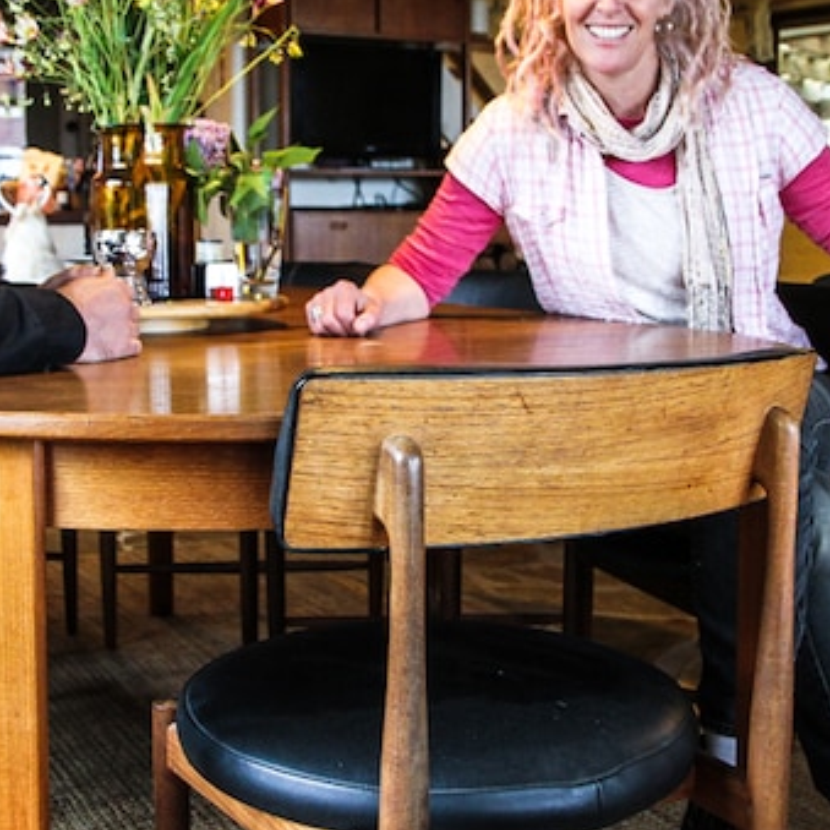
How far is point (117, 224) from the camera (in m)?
2.03
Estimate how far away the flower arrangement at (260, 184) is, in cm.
215.0
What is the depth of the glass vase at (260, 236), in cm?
224.4
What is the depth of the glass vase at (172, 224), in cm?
206.8
